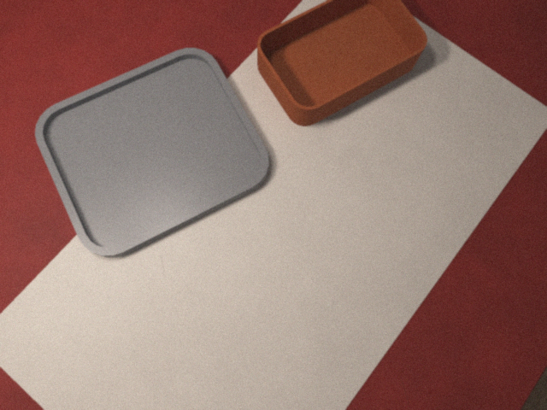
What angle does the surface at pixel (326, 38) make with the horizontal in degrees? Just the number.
0
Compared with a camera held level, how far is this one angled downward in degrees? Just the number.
75
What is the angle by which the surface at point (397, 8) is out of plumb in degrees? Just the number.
1
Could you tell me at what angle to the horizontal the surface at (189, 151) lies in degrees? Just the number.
0
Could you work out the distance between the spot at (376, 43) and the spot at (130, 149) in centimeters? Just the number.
27.8
